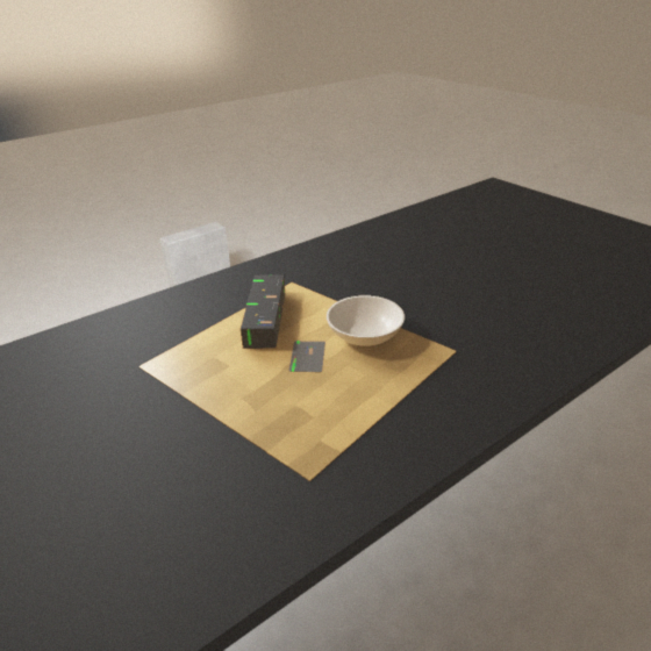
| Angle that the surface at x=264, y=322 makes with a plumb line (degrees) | 89° |
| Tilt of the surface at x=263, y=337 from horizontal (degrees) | 90° |
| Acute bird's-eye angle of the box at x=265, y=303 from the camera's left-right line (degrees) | 88° |
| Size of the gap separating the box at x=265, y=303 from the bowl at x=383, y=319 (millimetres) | 86 mm |
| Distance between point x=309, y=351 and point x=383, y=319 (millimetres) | 151 mm |
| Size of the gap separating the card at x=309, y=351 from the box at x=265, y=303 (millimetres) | 29 mm |
